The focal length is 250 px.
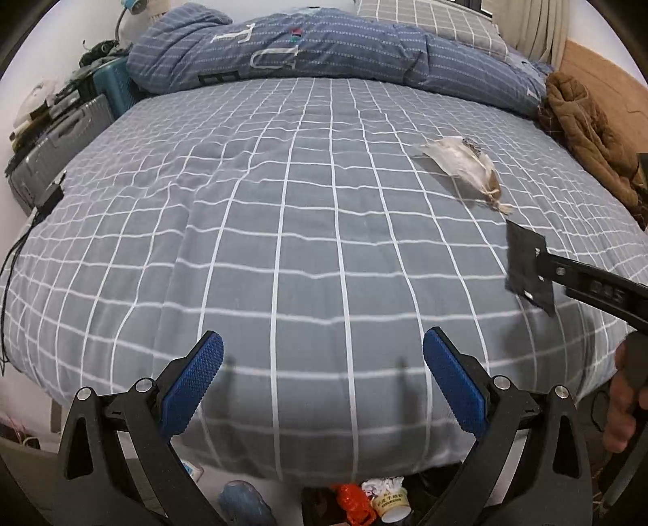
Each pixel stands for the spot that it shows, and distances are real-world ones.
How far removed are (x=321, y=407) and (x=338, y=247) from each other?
0.121 metres

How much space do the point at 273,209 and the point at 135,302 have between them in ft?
0.494

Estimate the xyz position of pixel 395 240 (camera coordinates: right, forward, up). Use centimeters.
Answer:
(6.3, 20.6, 2.2)

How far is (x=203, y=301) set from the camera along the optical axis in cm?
15.8

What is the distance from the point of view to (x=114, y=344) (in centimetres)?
14.3

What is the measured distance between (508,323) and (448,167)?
18.8cm

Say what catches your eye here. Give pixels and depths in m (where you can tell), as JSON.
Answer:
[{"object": "black-lined trash bin", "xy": [377, 506]}, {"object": "grey checked bed", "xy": [284, 227], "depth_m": 0.207}]

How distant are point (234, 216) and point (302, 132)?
0.640 ft

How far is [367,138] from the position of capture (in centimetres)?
31.7

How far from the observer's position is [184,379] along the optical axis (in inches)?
2.87

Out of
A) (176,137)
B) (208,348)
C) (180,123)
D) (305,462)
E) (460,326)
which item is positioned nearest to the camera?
(208,348)

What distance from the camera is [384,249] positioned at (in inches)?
7.84

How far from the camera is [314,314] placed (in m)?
0.160

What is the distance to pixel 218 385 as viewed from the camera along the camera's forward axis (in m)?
0.130

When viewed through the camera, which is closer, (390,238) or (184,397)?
(184,397)

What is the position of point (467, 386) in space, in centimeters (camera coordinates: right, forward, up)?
(5.0, 6.7, -4.1)

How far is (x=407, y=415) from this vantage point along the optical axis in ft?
0.412

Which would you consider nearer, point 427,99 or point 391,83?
point 427,99
